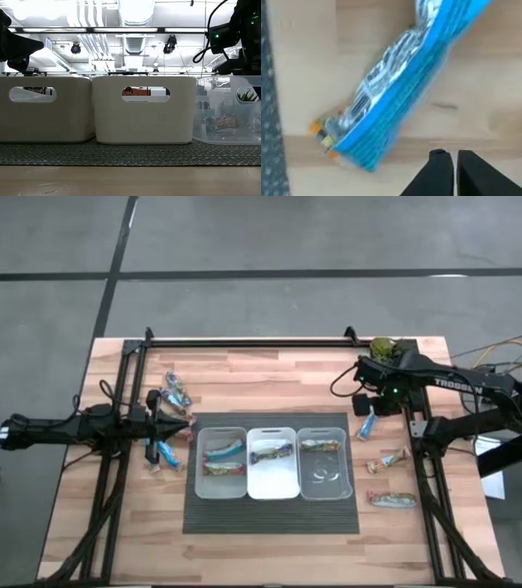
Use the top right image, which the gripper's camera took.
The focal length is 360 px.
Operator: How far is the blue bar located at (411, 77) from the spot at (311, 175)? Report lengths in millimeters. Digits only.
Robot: 91
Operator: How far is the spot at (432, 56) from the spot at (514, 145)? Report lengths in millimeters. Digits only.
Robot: 81
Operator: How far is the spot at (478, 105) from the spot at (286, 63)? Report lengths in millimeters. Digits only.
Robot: 97
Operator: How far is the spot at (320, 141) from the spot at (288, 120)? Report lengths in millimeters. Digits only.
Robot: 20
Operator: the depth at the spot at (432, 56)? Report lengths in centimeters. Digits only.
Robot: 14.6
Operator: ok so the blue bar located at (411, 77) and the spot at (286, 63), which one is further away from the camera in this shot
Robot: spot at (286, 63)
